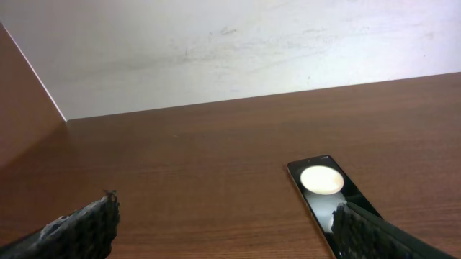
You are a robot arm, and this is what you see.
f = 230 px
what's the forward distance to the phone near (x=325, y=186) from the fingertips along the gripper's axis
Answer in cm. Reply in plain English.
About 18.2 cm along the axis.
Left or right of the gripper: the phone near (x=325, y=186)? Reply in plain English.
Right, as far as I can tell.
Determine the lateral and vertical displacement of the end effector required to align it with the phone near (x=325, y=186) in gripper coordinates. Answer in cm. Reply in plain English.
It's 13.0 cm to the right and 13.7 cm down.
